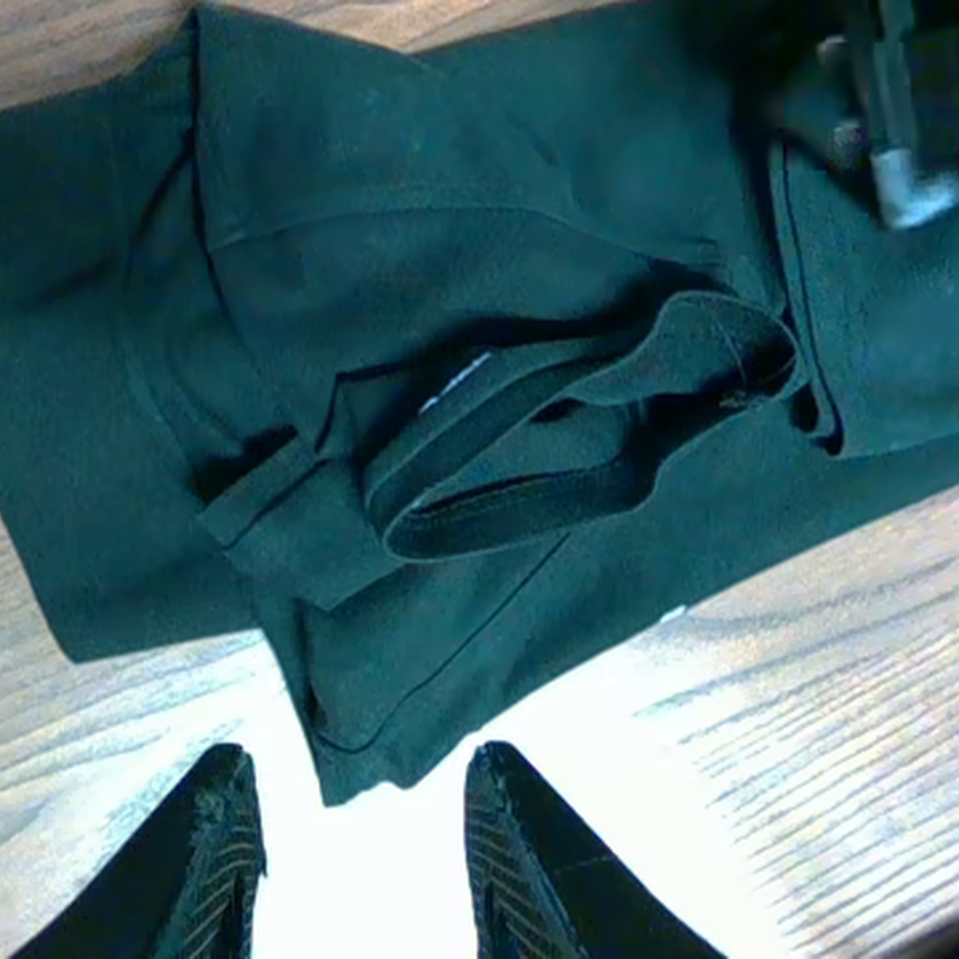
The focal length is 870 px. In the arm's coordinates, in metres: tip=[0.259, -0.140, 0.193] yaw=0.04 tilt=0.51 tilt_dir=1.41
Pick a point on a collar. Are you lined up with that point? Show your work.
Collar: at (574, 438)
Spot straight below the gripper: (298, 614)
Offset right in the picture: about 0.089 m
Offset up in the picture: about 0.057 m
Picture right, in the arm's axes = (cos(yaw), sin(yaw)) = (cos(0.04), sin(0.04)) = (0.999, 0.040)
Picture up, in the arm's axes = (-sin(yaw), cos(yaw)) = (-0.040, 0.999)
Move = offset right * picture right + offset up * picture up = 0.089 * (0.999, 0.040) + 0.057 * (-0.040, 0.999) = (0.087, 0.061) m
Target = tip + move = (0.259, -0.140) + (0.087, 0.061) = (0.346, -0.079) m
Length of the move = sqrt(0.087^2 + 0.061^2) = 0.106 m
Lined up (within 0.02 m)? 0.106 >= 0.02, so no
